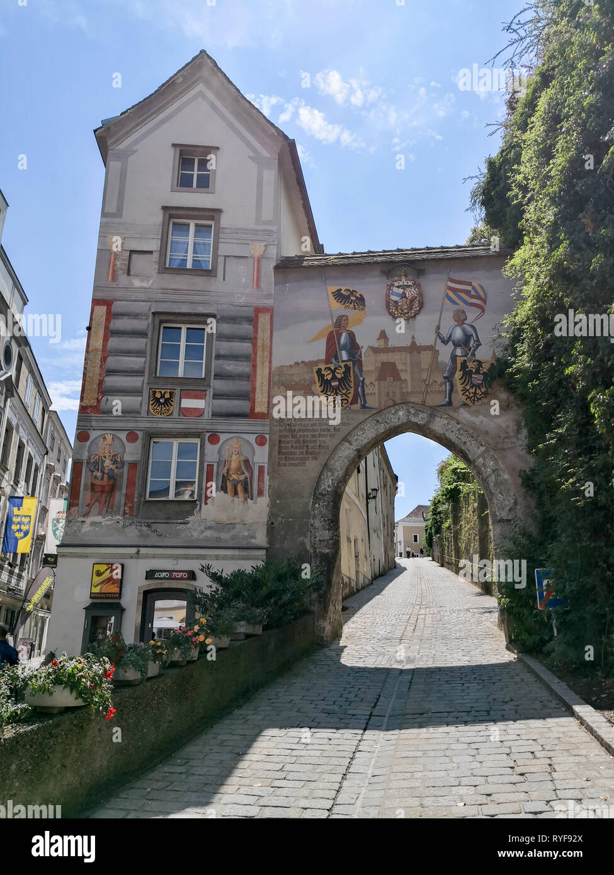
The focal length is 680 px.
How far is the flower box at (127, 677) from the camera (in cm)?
634.4
